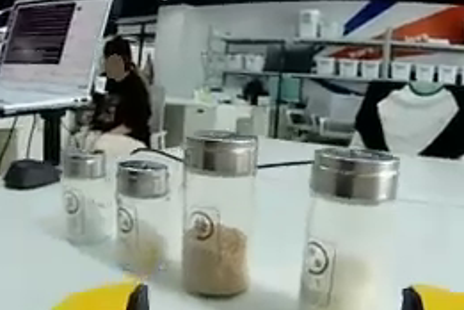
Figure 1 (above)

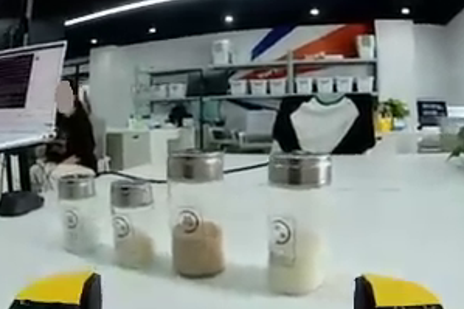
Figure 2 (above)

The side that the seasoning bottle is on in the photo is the left.
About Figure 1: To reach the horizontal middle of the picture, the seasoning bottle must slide right.
